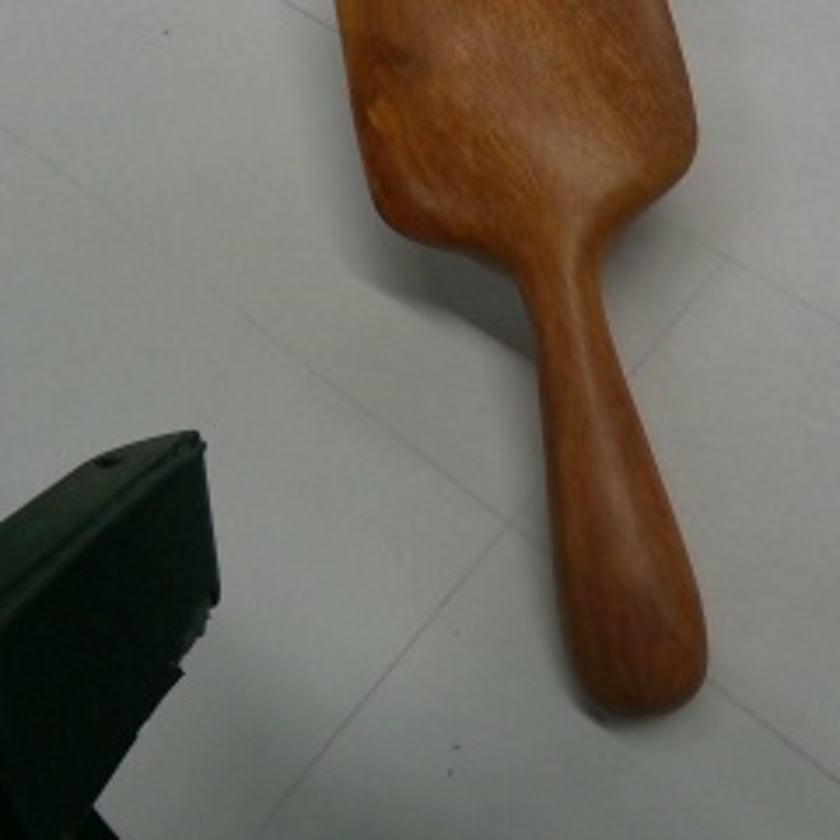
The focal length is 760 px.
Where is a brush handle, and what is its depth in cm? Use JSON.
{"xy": [624, 572], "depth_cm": 15.6}
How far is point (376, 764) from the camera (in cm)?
16.9
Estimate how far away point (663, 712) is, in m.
0.16
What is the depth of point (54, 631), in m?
0.06
